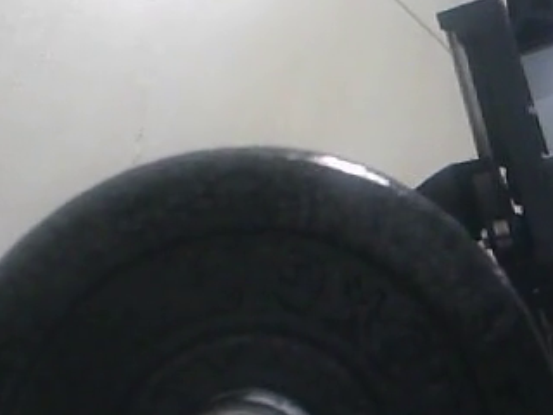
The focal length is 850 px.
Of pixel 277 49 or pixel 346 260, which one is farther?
pixel 277 49

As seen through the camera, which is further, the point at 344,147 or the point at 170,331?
the point at 344,147

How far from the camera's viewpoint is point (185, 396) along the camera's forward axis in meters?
0.09

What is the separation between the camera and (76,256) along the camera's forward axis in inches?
3.79

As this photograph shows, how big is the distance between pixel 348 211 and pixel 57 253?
33 millimetres

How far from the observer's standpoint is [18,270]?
0.318 feet

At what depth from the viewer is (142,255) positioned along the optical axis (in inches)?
3.78

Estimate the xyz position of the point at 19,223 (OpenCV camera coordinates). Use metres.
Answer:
(-0.098, 0.006, 0.335)

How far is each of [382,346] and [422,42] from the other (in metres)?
0.59

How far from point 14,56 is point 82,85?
1.29 inches

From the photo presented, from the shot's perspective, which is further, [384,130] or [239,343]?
[384,130]

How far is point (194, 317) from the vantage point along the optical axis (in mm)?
95

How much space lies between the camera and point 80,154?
371 mm

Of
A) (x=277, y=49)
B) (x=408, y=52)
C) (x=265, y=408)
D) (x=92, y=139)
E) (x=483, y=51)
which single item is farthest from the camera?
(x=408, y=52)

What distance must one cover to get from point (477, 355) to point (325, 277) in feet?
0.06

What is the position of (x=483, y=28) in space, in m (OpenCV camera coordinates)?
(0.057, -0.049, 0.230)

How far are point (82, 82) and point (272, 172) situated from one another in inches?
12.24

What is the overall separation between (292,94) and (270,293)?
16.29 inches

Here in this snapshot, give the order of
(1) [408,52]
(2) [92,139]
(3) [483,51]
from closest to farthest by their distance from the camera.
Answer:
(3) [483,51], (2) [92,139], (1) [408,52]

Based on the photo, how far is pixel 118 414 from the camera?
3.69 inches

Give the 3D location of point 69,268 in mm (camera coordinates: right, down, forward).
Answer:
(-23, 7, 96)

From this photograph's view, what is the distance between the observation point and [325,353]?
9.5 cm

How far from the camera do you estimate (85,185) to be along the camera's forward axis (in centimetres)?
36.6
